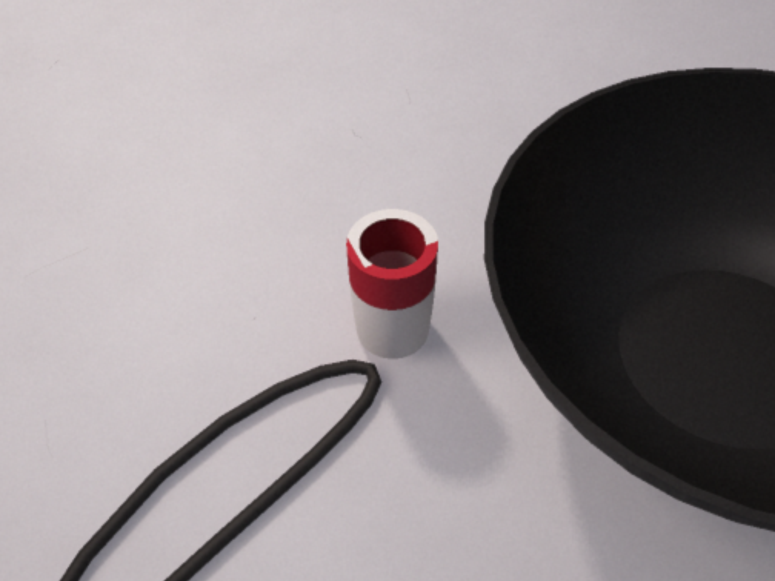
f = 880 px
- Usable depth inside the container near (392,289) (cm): 4.7
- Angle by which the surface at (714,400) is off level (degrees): 0
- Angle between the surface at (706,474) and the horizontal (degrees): 36
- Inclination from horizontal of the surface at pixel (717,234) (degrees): 37
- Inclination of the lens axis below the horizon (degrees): 53
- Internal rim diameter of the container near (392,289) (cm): 2.4
